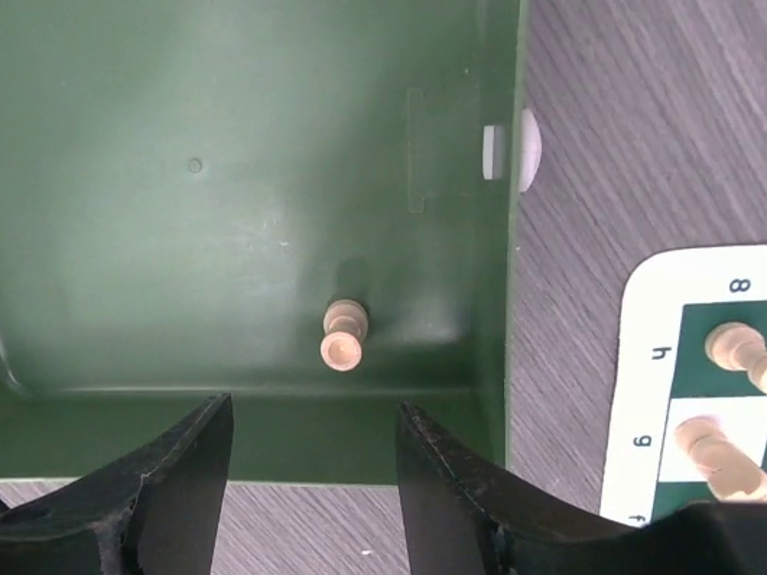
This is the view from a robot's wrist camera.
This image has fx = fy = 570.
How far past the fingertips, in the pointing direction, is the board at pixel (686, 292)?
About 5.6 cm.
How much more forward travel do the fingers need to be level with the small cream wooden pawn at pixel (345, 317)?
About 5.2 cm.
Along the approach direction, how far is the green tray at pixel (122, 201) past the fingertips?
About 8.7 cm.
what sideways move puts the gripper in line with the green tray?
Left: 6.9 cm.
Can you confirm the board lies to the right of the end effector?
Yes.
